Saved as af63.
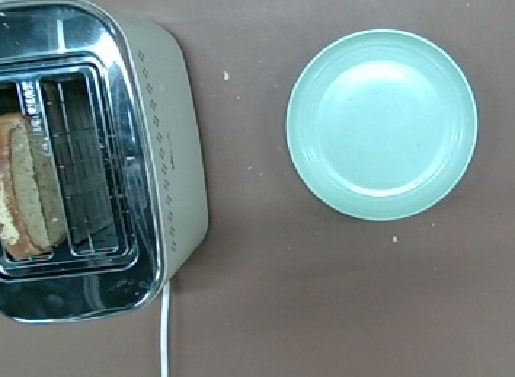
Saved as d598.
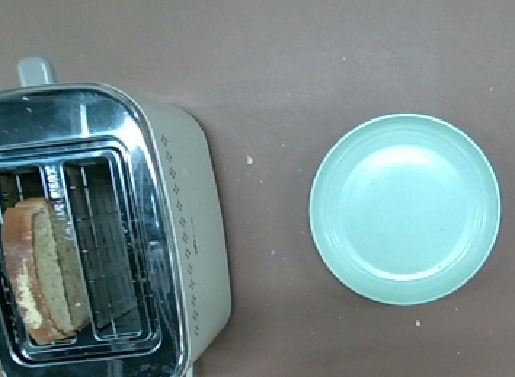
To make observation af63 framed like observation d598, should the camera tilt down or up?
up
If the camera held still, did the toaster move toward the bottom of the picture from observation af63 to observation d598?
yes
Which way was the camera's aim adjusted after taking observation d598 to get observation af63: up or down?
down
